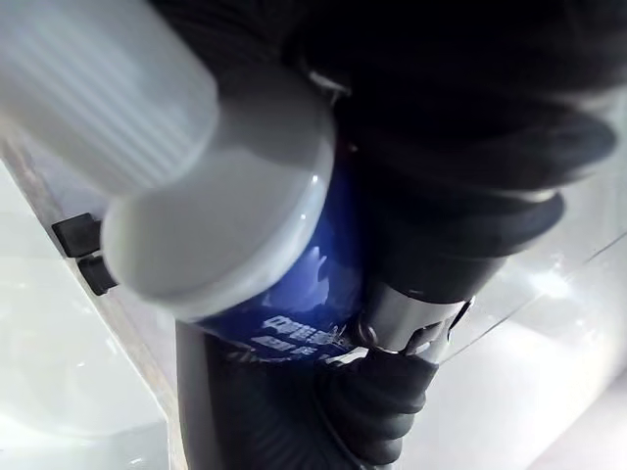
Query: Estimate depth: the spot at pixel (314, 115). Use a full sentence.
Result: The z-distance from the camera to the spot at pixel (314, 115) is 6.0cm.
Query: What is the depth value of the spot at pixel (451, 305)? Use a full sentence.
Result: The camera sees the spot at pixel (451, 305) at a depth of 8.3cm.
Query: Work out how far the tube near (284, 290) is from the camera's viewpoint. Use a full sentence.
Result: The distance from the camera to the tube near (284, 290) is 7.3cm.
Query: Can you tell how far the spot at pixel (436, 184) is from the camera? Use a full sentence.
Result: From where the picture was taken, the spot at pixel (436, 184) is about 6.1cm away.
